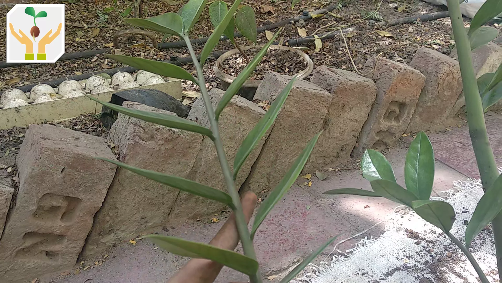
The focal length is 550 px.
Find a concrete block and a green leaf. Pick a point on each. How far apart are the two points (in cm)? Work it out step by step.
Concrete block: pixel (135, 189), depth ≈ 69.7 cm
Green leaf: pixel (179, 184), depth ≈ 37.7 cm
Difference across the image ≈ 10.2 cm
Depth difference = 69.7 - 37.7 = 32.0 cm
Distance = √(difference across the image² + depth difference²) = √(10.2² + 32.0²) = 33.6 cm
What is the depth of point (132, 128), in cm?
65.1
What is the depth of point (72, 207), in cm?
67.2
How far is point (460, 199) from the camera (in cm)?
78.2
